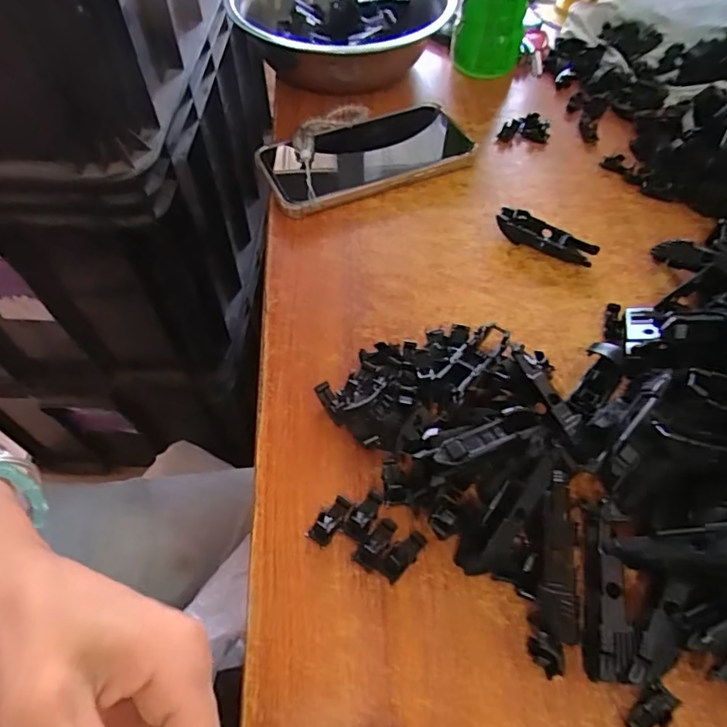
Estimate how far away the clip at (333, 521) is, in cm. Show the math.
Opposite edges: (346, 498), (314, 542)
True size ≈ 2.7 cm
Apparent size = √((346 − 314)² + (542 − 498)²) = 54 px
Focal length ≈ 530 px
Depth = focal length × true size ÷ apparent size = 530 × 2.7 ÷ 54 = 26.5 cm
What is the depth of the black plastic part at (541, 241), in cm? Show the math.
Opposite edges: (495, 216), (591, 264)
True size ≈ 7.6 cm
Apparent size = √((591 − 495)² + (264 − 216)²) = 107 px
Depth = focal length × true size ÷ apparent size = 530 × 7.6 ÷ 107 = 37.6 cm
